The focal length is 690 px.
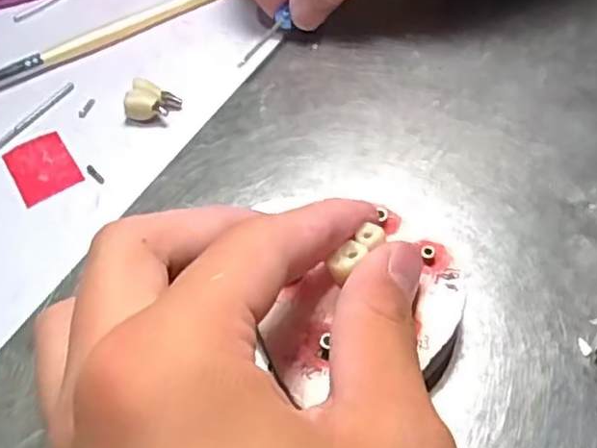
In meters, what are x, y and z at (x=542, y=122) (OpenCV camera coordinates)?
(0.085, -0.036, 0.241)

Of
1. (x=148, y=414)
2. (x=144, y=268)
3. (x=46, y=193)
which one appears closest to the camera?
(x=148, y=414)

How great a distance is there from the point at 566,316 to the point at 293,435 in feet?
0.38

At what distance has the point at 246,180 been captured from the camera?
0.23m

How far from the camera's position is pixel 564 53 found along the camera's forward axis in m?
0.26

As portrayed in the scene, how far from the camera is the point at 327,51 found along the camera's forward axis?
267 mm

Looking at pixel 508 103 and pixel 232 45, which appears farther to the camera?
pixel 232 45

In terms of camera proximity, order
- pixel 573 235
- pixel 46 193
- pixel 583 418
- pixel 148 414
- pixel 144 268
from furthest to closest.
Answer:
1. pixel 46 193
2. pixel 573 235
3. pixel 583 418
4. pixel 144 268
5. pixel 148 414

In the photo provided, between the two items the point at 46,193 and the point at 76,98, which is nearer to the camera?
the point at 46,193

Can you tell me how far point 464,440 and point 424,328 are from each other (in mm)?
30

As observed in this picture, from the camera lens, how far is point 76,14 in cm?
29.2

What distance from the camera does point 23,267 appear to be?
0.22m

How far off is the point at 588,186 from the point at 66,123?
7.25 inches

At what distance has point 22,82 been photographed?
0.863 feet

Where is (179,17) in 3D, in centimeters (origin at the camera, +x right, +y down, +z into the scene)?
(-4.9, -8.5, 28.2)

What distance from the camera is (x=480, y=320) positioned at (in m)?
0.19

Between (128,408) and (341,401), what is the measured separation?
0.140 feet

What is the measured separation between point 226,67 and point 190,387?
17.9 cm

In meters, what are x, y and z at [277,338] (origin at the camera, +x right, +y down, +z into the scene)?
(-0.006, 0.031, 0.183)

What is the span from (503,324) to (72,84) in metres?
0.18

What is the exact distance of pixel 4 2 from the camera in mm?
294

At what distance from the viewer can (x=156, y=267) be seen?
16.1cm
